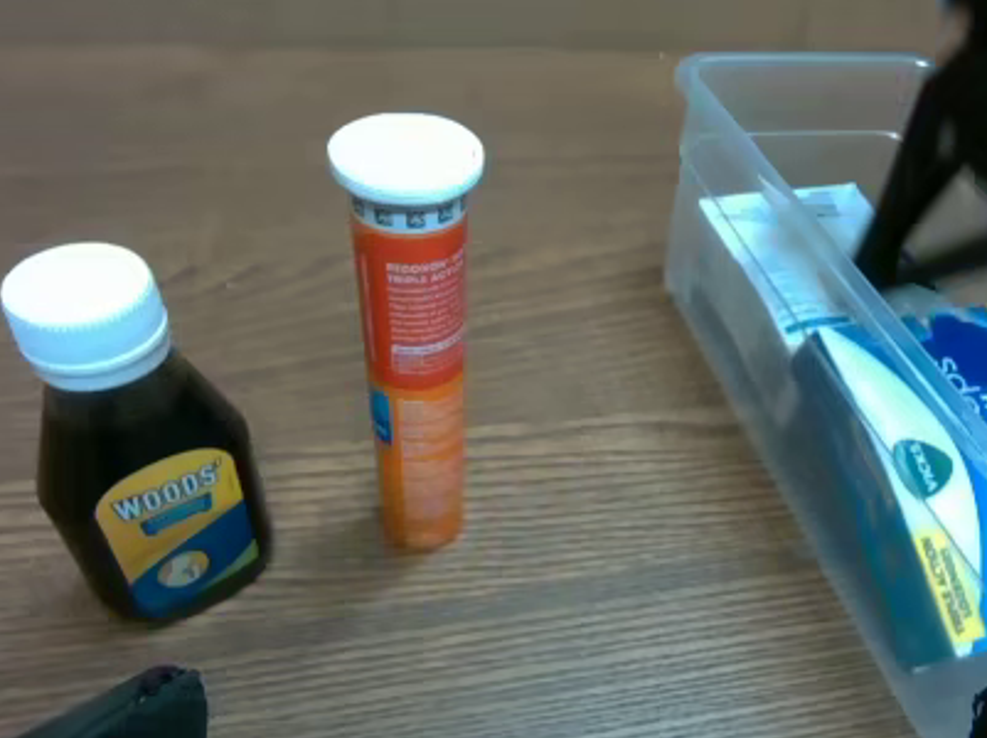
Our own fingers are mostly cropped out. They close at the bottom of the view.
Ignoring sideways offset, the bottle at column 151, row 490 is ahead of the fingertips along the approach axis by 10.1 centimeters.
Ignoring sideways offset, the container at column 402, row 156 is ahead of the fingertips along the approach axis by 11.0 centimeters.
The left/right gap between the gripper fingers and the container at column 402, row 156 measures 3.9 centimeters left.
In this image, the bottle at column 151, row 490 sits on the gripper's left.
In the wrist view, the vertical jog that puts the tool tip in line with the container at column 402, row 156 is 5.0 centimeters up.
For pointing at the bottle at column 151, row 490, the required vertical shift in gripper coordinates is down.
